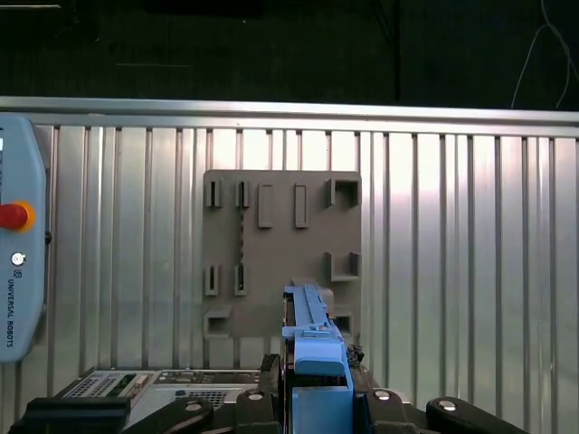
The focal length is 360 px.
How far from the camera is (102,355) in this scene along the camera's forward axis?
456 mm

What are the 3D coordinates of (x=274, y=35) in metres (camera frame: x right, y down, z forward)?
(-0.050, -0.679, 1.298)

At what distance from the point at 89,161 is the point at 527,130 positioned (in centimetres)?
59.9

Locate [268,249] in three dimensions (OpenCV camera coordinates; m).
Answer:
(-0.026, 0.035, 0.463)

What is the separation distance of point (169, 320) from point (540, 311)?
0.506 meters

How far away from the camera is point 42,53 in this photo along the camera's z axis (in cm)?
124.7

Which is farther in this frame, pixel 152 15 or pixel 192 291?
pixel 152 15

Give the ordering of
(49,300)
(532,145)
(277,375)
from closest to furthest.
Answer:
(277,375) < (49,300) < (532,145)

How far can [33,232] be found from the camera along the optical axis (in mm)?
416

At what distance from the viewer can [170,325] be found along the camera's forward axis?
46.2cm

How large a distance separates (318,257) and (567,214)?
36.0 centimetres

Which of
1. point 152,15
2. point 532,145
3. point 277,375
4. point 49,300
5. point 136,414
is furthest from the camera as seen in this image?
point 152,15

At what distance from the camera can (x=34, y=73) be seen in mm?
1246

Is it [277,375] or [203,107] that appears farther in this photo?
[203,107]

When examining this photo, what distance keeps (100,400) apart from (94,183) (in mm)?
264

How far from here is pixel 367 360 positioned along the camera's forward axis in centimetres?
47.6

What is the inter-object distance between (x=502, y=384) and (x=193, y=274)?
0.447 meters

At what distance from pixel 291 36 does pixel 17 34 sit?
960 mm

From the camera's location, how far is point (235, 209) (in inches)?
18.20

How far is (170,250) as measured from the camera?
18.31 inches

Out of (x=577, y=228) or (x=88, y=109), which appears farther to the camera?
(x=577, y=228)

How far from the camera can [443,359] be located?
0.484m

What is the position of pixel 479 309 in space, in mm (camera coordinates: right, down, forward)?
(263, 120, 489)
